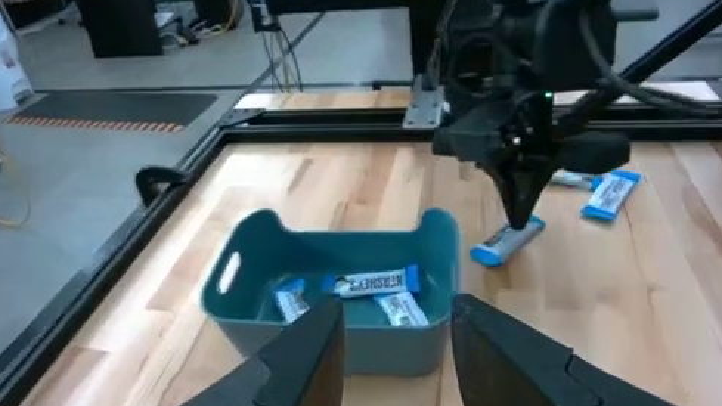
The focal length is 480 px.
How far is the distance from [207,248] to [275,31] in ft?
2.390

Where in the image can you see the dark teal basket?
(338,303)

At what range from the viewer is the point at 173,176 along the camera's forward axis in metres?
0.640

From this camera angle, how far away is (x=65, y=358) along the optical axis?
437mm

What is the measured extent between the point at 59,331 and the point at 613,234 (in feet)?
1.834

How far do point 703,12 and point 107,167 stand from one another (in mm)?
2651

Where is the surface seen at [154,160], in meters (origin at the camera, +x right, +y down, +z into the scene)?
(-1.102, -0.226, 2.542)

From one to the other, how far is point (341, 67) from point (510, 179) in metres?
2.999

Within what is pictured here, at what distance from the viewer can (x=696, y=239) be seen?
0.473m

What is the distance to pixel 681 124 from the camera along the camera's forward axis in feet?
2.032

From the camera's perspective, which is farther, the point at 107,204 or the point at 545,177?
the point at 107,204

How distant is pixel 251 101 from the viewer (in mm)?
851

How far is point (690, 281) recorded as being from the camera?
431 mm

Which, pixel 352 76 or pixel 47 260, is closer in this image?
pixel 47 260

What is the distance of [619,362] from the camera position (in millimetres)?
374

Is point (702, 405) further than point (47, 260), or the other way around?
point (47, 260)

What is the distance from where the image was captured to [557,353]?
74mm

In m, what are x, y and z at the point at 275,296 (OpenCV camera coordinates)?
(-0.081, 0.088, 0.445)
